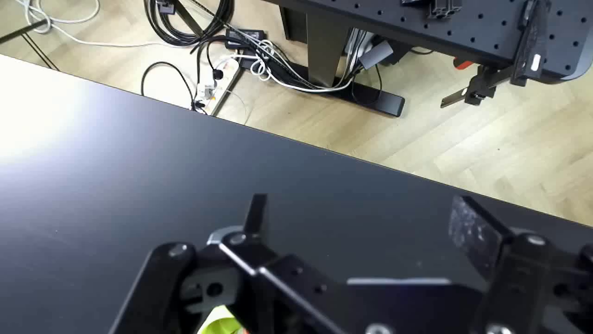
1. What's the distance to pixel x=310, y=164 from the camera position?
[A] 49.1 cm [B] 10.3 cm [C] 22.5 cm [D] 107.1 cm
[A] 49.1 cm
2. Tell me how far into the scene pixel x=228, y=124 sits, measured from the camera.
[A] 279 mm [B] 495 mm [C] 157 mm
[B] 495 mm
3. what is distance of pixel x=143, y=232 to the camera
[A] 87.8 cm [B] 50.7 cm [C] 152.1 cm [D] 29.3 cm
[B] 50.7 cm
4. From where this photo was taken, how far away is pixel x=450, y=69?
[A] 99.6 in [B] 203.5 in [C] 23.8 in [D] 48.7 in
[D] 48.7 in
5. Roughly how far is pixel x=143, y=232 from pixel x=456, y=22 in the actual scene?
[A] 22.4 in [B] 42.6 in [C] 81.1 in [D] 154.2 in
[A] 22.4 in
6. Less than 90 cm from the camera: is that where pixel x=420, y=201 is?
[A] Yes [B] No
[A] Yes
